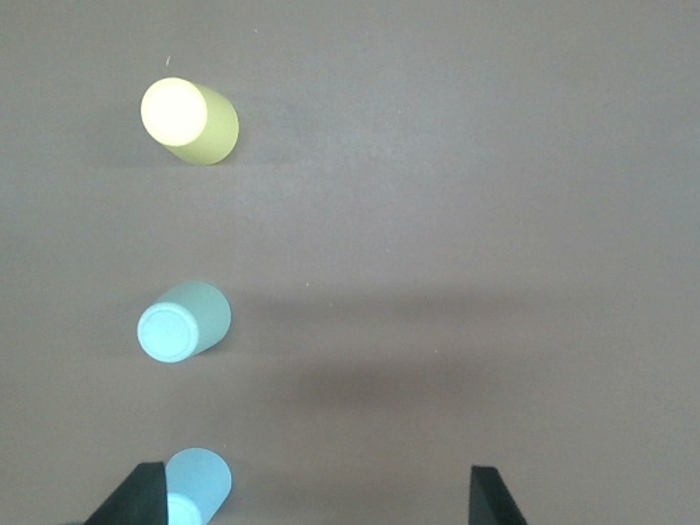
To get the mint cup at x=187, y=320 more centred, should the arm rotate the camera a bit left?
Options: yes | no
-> yes
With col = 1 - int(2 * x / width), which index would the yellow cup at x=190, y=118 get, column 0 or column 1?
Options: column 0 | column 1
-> column 1
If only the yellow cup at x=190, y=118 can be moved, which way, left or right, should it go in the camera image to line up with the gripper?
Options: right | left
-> right
